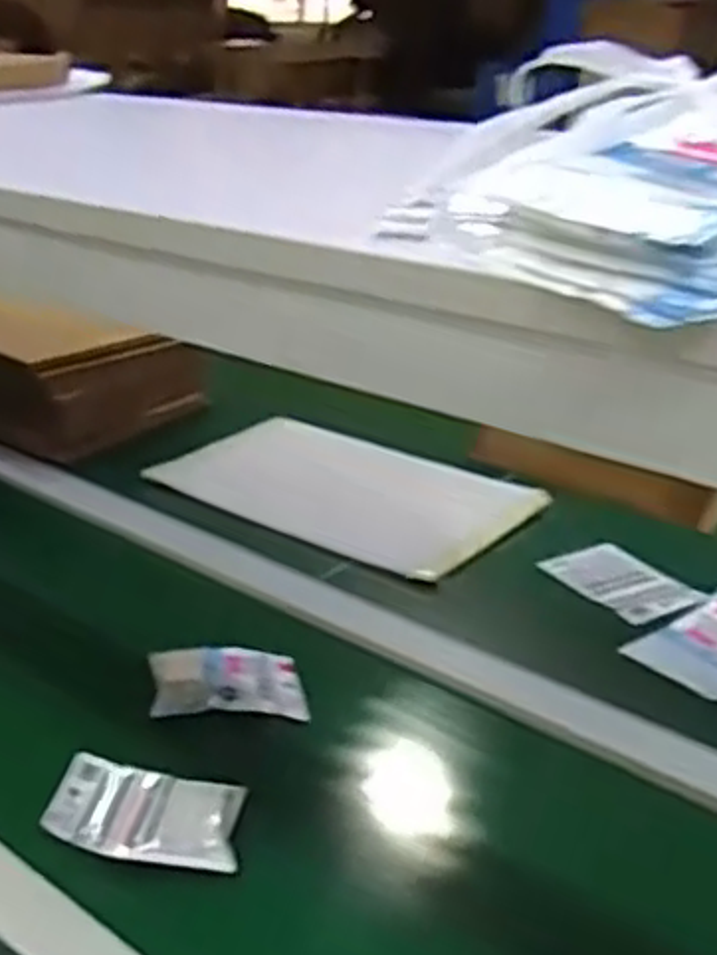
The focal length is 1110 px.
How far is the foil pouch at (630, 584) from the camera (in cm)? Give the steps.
Endpoints: (536, 566), (704, 596)
Physical size ≈ 17.2 cm
Size in pixels = √((704 - 536)² + (596 - 566)²) = 171 px
Distance = focal length · physical size / size in pixels = 1110 · 17.2 / 171 = 111.6 cm
